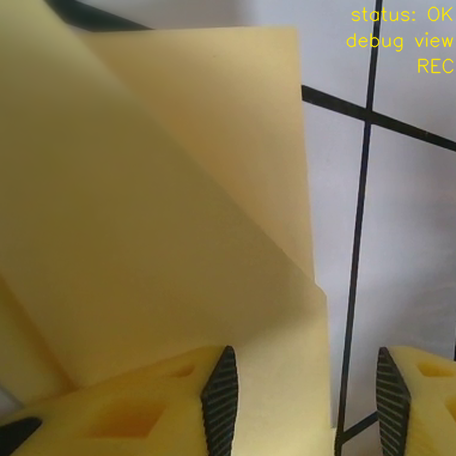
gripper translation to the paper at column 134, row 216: 30 mm to the left, 32 mm up, 3 mm forward.
